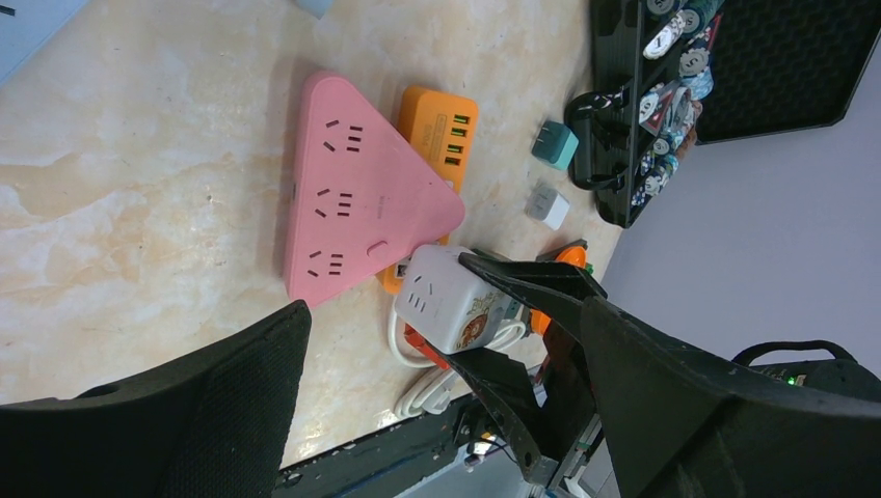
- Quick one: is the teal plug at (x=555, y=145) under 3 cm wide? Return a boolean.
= false
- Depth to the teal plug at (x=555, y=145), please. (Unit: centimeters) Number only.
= 47.7
